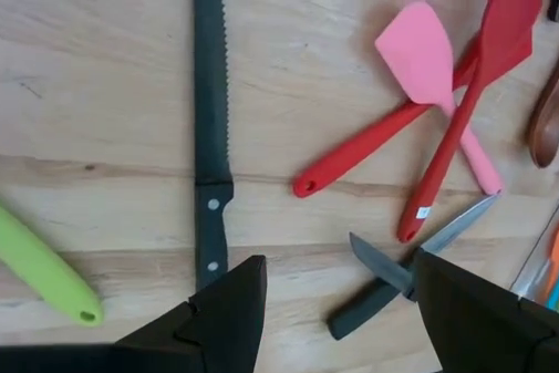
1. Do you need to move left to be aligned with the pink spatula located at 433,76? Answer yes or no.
No
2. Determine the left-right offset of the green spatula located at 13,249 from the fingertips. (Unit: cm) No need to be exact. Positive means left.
+14
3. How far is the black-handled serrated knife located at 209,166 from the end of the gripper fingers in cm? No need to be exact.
10
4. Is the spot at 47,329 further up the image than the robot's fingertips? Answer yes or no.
No
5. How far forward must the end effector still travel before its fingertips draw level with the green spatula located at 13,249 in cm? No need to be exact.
5
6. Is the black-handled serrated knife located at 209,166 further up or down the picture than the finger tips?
Up
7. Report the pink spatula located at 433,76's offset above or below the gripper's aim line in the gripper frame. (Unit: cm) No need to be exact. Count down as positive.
-5
